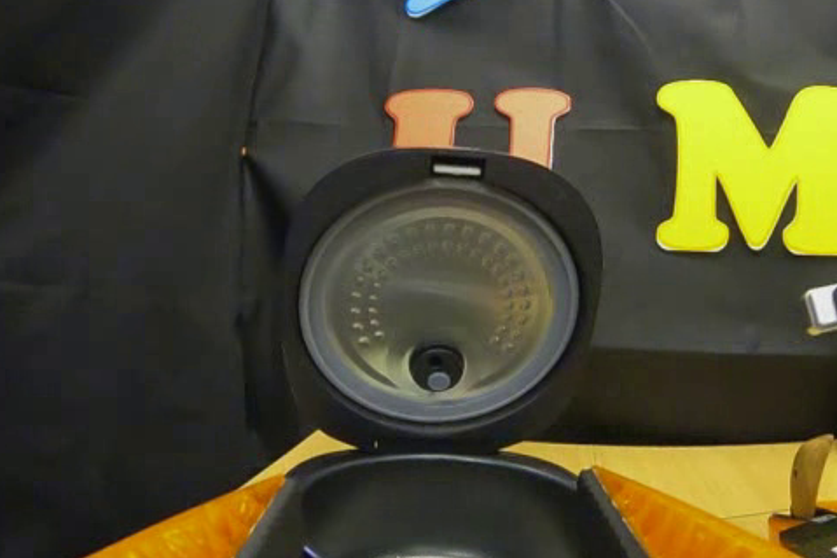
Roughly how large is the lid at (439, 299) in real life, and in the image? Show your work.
True size ≈ 22.3 cm
Edges: (288, 296), (595, 303)
Size in the image = √((595 − 288)² + (303 − 296)²) = 307 px
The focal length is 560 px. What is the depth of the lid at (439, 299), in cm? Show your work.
Depth = focal length × true size / size in the image = 560 × 22.3 / 307 = 40.7 cm
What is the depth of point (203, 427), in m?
0.970
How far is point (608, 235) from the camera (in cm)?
83.3
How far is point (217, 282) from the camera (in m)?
1.007
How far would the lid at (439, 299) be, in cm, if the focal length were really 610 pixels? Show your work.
Depth = focal length × true size / size in the image = 610 × 22.3 / 307 = 44.3 cm
